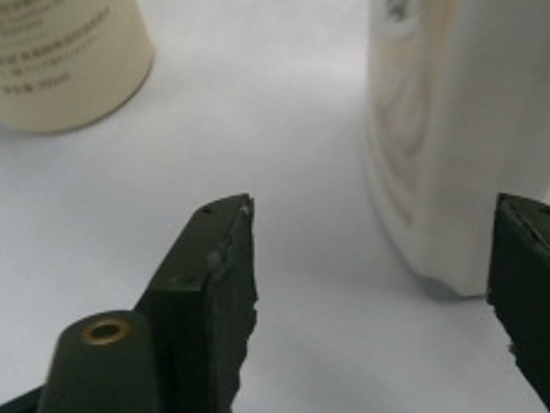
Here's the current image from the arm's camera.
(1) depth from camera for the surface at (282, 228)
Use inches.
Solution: about 7.6 inches
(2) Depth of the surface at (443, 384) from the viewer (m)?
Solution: about 0.157 metres
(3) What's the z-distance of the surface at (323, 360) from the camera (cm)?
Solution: about 16.6 centimetres
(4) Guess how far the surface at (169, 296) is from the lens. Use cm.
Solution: about 7.4 centimetres
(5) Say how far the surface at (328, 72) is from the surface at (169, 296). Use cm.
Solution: about 17.9 centimetres
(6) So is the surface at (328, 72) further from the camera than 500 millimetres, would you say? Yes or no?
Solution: no
